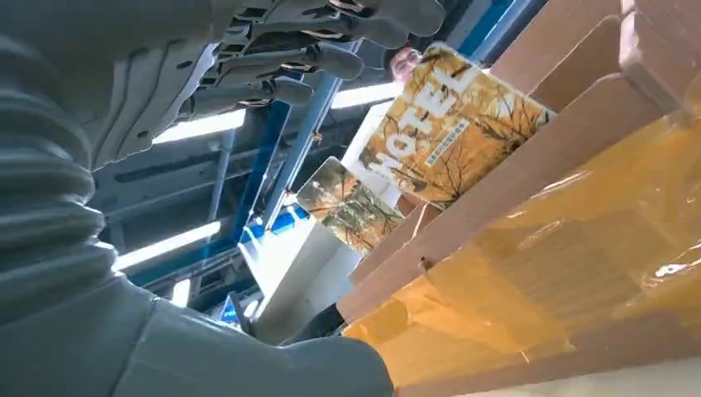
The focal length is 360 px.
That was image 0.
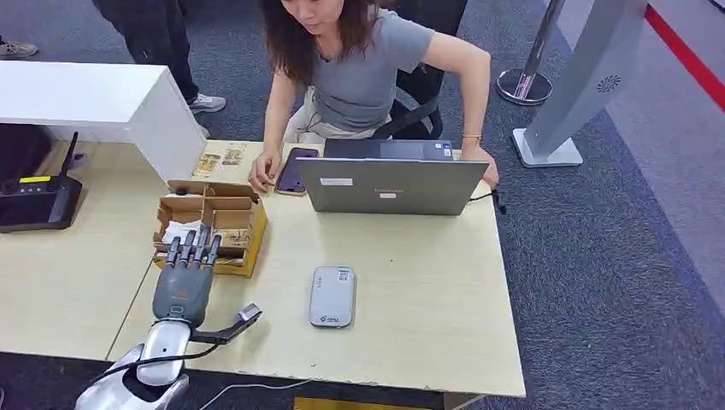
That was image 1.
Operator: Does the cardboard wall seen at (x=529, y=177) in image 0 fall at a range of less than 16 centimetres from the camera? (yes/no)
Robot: yes
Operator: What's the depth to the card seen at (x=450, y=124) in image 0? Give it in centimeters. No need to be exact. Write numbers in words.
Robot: eleven centimetres
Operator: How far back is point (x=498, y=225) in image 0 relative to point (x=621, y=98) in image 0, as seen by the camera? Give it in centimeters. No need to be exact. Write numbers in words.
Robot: three centimetres
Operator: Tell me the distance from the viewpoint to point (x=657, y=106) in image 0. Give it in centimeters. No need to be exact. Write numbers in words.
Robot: eight centimetres
